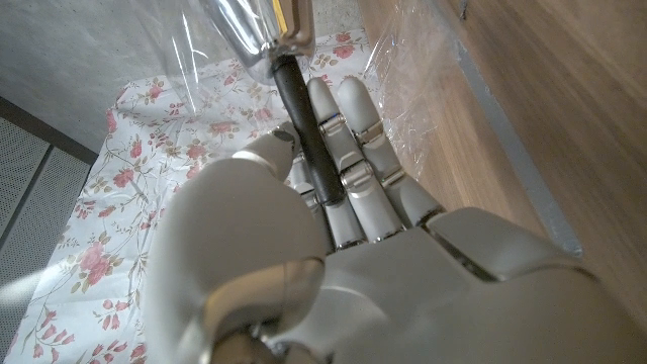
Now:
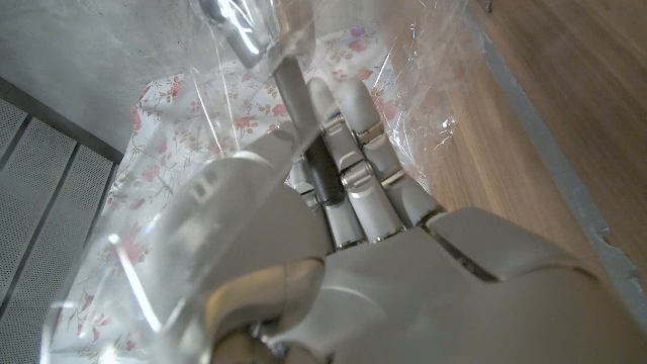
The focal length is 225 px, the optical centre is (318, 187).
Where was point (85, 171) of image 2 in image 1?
[58, 175]
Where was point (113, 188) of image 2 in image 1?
[83, 195]
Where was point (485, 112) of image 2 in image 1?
[462, 122]
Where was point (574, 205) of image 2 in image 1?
[548, 222]
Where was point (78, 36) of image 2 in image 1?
[49, 33]
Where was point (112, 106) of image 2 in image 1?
[89, 107]
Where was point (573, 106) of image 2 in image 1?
[545, 119]
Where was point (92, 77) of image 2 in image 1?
[66, 76]
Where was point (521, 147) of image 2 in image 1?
[495, 159]
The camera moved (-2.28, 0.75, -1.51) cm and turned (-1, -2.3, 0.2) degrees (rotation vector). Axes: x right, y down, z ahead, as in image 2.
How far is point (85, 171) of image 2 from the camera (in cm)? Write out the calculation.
In image 1: (58, 175)
Lens distortion: small
Corrected for the turn = (58, 175) rotated by (1, 2.3, -0.2) degrees = (78, 173)
Disparity in x = 78 - 85 = -7 px, too small to triangulate
Depth ≈ 120.3 cm
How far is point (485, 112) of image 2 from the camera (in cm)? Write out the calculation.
In image 1: (462, 122)
Lens distortion: small
Corrected for the turn = (462, 122) rotated by (1, 2.3, -0.2) degrees = (476, 115)
Disparity in x = 476 - 485 = -9 px, too small to triangulate
Depth ≈ 26.7 cm
